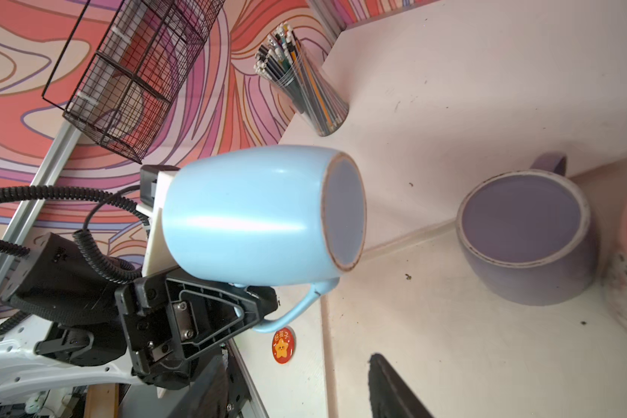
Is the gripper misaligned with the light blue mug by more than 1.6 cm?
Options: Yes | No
Yes
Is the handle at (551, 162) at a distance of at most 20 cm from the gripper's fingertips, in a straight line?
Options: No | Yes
No
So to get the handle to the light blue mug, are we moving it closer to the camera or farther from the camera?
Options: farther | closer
closer
